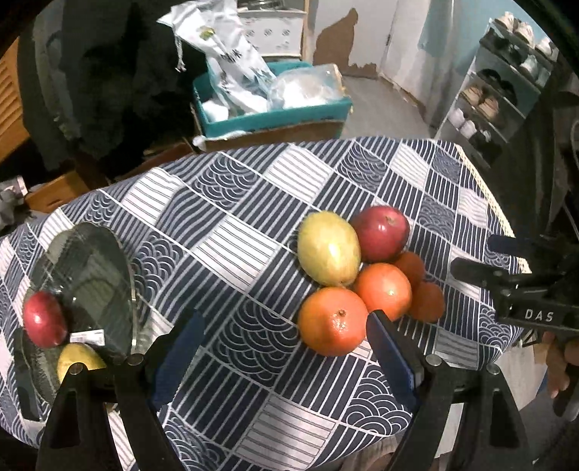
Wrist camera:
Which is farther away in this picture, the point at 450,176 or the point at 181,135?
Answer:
The point at 181,135.
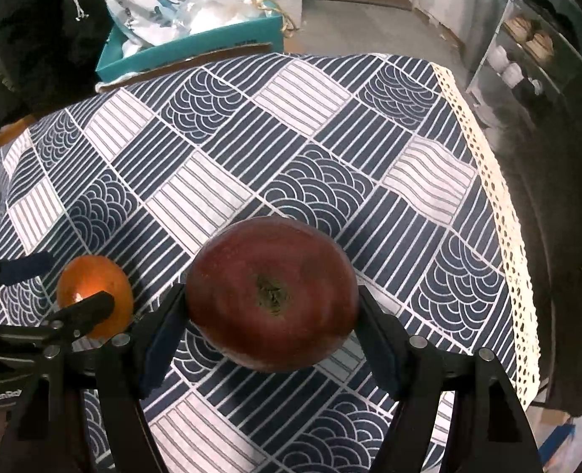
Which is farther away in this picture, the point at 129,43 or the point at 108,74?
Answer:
The point at 129,43.
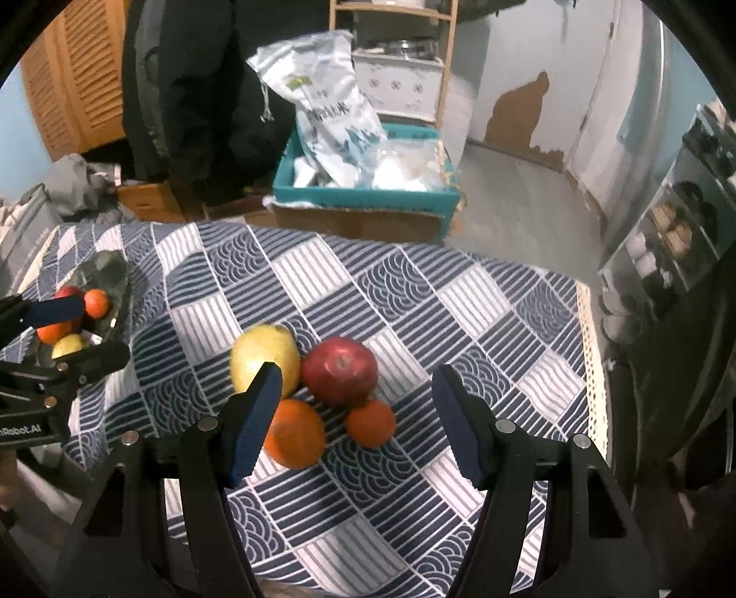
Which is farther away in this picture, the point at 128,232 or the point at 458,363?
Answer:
The point at 128,232.
